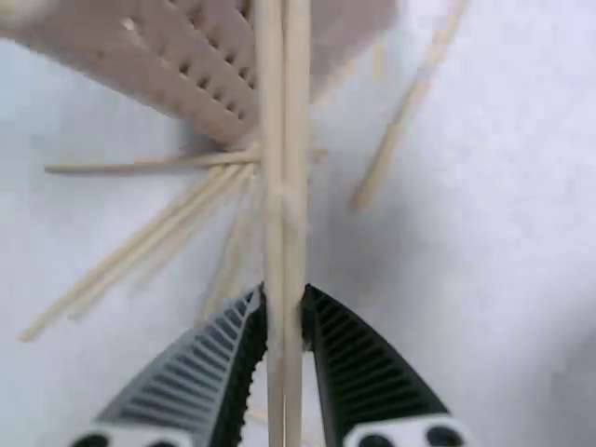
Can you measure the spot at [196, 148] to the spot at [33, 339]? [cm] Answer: 16.0
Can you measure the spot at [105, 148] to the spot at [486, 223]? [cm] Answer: 21.3
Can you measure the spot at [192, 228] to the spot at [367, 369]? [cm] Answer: 16.4
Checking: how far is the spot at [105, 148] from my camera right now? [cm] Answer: 24.4
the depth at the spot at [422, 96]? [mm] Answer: 217
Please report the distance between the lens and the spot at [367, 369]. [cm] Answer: 9.9
